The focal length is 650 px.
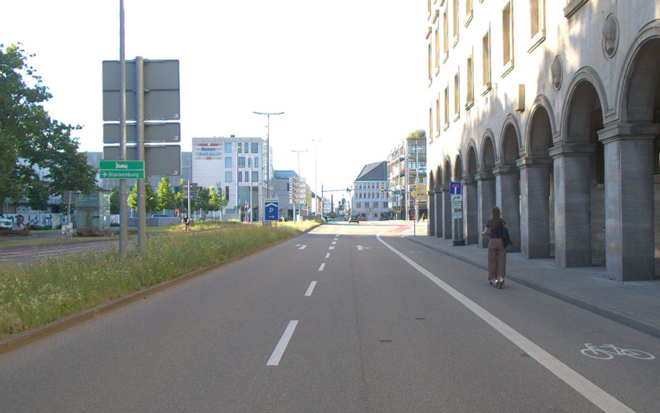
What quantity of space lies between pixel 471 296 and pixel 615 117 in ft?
16.9

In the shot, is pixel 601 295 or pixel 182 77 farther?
pixel 182 77

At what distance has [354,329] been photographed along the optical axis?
8.84 m

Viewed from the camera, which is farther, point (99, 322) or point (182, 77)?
point (182, 77)

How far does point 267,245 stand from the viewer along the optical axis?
30378 millimetres

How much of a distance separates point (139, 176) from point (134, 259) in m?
1.83

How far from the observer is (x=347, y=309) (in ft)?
35.0

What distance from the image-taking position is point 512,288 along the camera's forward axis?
1408cm

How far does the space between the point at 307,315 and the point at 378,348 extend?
2771 millimetres

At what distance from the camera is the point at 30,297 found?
33.2 feet

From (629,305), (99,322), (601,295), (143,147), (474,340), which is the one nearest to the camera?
(474,340)

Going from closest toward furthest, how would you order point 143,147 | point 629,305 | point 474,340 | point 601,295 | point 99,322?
point 474,340 → point 99,322 → point 629,305 → point 601,295 → point 143,147

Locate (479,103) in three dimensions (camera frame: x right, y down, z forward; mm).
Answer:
(6630, -4342, 28575)

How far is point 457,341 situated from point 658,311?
3.70 m

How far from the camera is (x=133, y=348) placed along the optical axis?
755 cm

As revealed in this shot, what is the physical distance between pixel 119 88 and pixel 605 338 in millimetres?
13498

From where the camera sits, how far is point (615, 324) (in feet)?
30.8

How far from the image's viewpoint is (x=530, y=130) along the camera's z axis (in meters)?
20.8

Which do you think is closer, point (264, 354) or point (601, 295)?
point (264, 354)

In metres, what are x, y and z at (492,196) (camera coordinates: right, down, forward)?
(7.13, -0.41, 28.27)

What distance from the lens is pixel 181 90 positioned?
17.3 m

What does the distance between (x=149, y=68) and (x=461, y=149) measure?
19.7 meters

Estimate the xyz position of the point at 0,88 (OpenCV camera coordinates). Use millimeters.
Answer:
(-23421, -8002, 47361)
